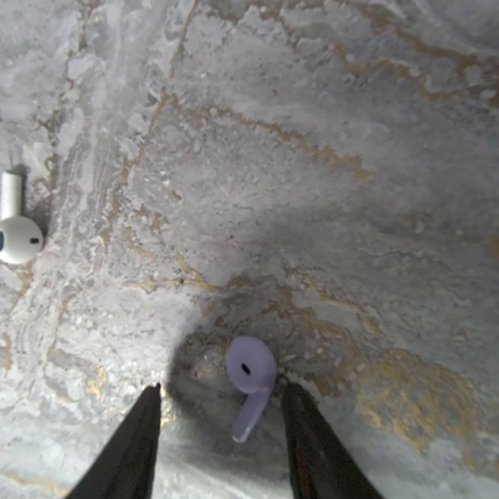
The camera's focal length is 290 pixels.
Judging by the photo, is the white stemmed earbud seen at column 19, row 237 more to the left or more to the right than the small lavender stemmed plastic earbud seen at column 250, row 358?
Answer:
left
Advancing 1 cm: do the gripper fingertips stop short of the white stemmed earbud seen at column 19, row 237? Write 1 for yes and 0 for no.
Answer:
1
